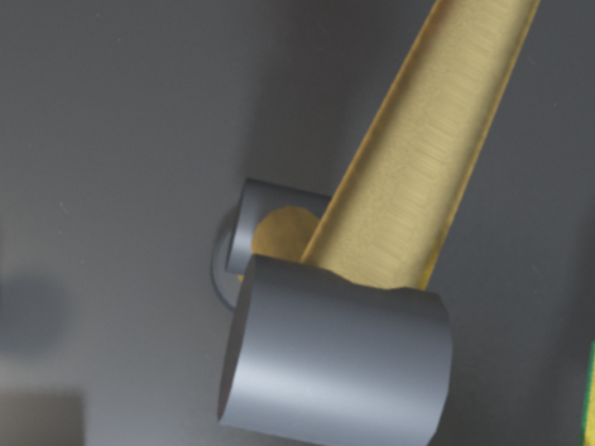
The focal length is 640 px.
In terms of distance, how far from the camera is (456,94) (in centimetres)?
31.9

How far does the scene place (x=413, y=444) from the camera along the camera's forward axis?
24.5 cm

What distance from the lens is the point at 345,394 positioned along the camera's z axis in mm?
234

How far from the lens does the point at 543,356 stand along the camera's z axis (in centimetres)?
62.9

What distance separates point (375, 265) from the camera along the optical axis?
263mm

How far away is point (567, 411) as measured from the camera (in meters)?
0.619

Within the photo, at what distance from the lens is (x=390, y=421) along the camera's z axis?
0.781 feet

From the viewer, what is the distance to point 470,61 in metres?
0.331

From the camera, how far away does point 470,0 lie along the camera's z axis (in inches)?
14.08
